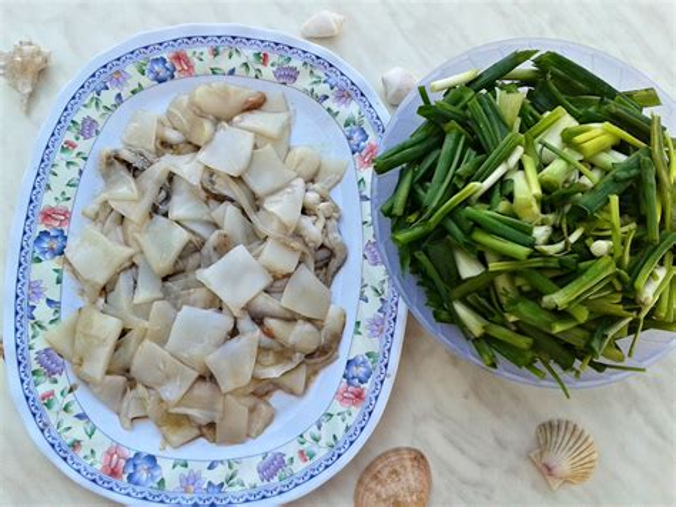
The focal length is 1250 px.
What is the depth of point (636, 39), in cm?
88.9
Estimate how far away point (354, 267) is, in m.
0.841
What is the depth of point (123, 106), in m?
0.861
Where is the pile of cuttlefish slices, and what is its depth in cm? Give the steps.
Location: (206, 267)
Edges: (171, 444), (243, 87)
Size in the image = sqrt((243 - 171)^2 + (444 - 87)^2) = 364 px
Actual size ≈ 24.0 cm
Depth = focal length * actual size / size in the image = 1250 * 24.0 / 364 = 82.4 cm
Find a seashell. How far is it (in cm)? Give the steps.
Location: (564, 453)
Edges: (546, 422), (581, 482)
Size in the image = sqrt((581 - 546)^2 + (482 - 422)^2) = 69 px
Actual size ≈ 4.6 cm
Depth = focal length * actual size / size in the image = 1250 * 4.6 / 69 = 83.3 cm
